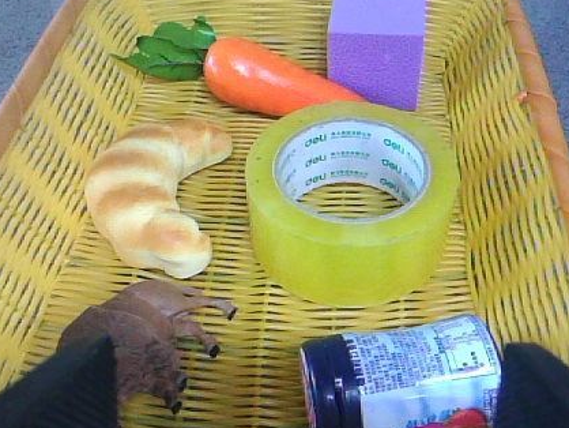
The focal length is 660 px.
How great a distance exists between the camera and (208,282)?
355 millimetres

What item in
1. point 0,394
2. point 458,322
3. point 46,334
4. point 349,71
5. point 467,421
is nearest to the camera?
point 0,394

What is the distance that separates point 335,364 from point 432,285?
0.100 meters

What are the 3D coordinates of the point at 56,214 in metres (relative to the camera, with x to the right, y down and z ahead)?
(-0.120, 0.000, 0.361)

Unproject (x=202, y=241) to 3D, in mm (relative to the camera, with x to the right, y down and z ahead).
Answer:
(-43, 15, 355)

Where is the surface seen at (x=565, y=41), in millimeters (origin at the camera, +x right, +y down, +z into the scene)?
(219, -134, 514)

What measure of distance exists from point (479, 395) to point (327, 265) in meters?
0.097

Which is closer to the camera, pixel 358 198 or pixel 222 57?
pixel 358 198

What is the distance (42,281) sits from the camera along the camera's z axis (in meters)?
0.343

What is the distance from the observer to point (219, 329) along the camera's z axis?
0.334m

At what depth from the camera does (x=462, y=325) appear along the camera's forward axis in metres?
0.281

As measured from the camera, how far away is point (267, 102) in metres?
0.433

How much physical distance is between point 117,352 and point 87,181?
110 mm

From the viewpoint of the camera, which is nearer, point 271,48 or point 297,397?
point 297,397

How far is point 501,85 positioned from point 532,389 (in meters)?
0.317

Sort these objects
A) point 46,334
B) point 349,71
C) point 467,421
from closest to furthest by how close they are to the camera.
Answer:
point 467,421 < point 46,334 < point 349,71

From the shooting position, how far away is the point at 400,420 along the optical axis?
0.847 ft

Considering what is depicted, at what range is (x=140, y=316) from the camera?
0.313 metres

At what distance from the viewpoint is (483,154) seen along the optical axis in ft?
1.246

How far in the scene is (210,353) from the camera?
32.1 cm

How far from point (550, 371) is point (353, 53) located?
0.344 metres

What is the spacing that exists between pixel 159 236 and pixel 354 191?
0.122 m

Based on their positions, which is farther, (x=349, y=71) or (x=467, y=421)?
(x=349, y=71)
